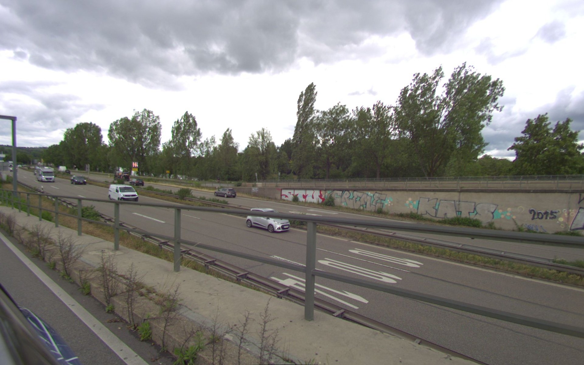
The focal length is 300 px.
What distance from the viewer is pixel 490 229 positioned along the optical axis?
28.0 metres

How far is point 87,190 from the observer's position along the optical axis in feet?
166

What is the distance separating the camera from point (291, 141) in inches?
2412

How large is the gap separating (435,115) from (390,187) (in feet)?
36.1

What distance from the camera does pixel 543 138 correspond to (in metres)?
33.5

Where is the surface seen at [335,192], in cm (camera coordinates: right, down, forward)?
(626, 136, 3933)

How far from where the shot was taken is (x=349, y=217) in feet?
106

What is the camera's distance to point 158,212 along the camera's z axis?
96.0ft

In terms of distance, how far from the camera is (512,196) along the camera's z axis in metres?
27.1

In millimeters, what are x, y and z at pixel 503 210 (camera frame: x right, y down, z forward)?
(19557, 2513, 27426)

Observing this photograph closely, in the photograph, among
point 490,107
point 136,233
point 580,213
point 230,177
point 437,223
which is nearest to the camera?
point 136,233

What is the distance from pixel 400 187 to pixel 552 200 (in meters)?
16.5

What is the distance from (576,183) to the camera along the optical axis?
29.1 m

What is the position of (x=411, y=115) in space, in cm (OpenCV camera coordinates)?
(1873, -968, 4585)

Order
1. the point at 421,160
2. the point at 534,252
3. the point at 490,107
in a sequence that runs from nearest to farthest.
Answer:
the point at 534,252, the point at 490,107, the point at 421,160

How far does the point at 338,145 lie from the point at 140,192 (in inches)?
1188

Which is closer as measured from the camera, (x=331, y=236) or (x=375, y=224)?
(x=331, y=236)

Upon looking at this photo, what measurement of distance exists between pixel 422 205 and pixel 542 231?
9973 mm

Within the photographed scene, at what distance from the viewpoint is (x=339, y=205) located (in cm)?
3890

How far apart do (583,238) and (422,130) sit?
2371 cm

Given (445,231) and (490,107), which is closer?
(445,231)

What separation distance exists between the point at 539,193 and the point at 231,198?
35.8 meters

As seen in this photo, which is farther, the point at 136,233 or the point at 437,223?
the point at 437,223
